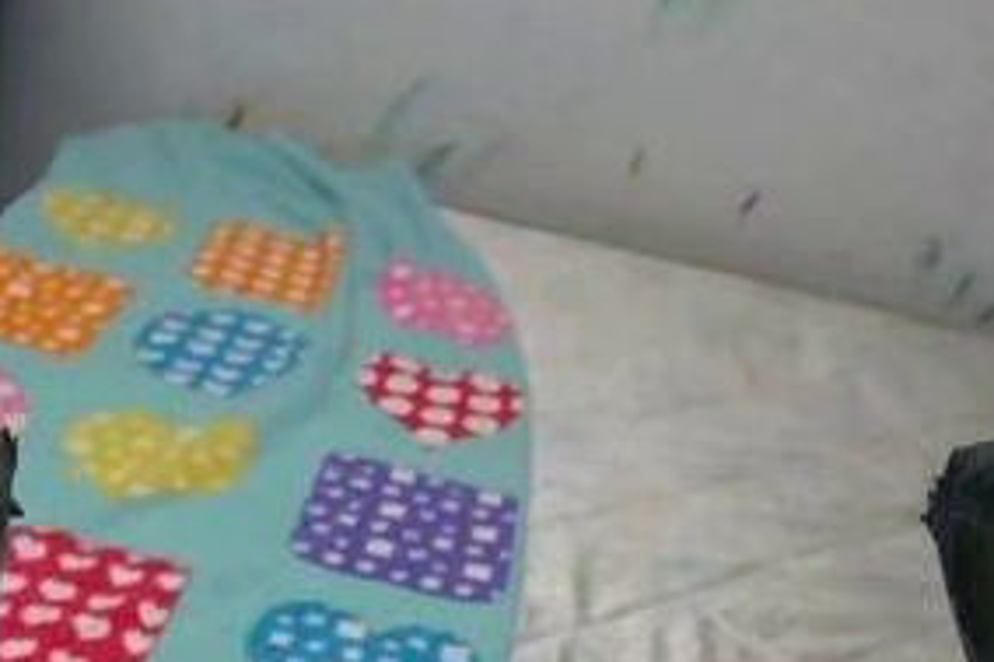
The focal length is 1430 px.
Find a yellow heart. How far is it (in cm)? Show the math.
Pixel: (138, 457)
Edge pixels: (71, 455), (253, 455)
Size in the image = 253 - 71 = 182 px
True size ≈ 11.3 cm
Distance = focal length * true size / size in the image = 1430 * 11.3 / 182 = 88.8 cm
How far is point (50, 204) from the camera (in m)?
1.160
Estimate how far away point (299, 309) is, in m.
1.088
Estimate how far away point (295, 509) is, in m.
0.858
